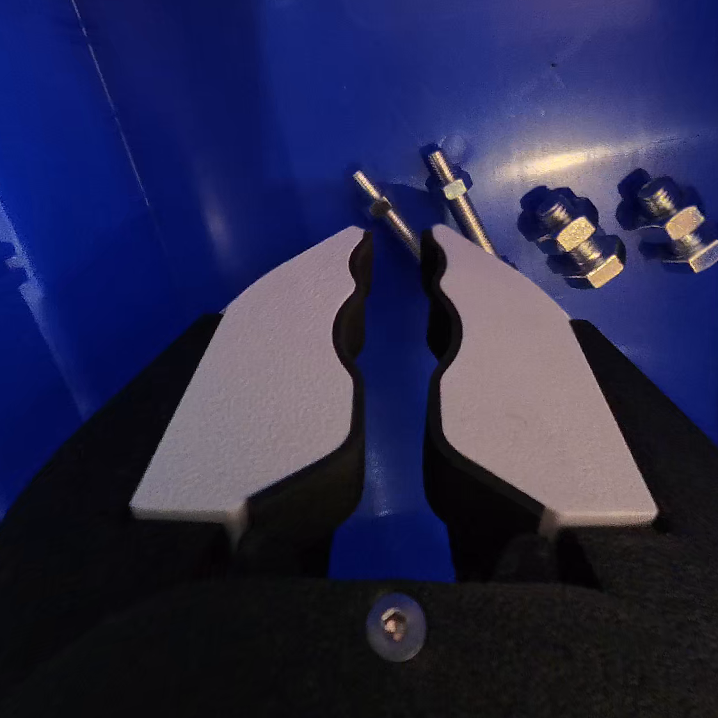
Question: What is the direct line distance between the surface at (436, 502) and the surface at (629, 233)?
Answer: 11.4 cm.

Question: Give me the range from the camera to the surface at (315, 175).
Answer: 14.5 cm.

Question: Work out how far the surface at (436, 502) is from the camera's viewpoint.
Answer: 8.1 cm.

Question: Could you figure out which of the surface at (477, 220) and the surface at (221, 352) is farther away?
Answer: The surface at (477, 220).

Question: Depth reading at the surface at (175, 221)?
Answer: 15.5 cm.

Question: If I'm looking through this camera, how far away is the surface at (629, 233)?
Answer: 14.8 cm.

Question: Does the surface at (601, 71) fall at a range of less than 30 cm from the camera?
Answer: Yes.

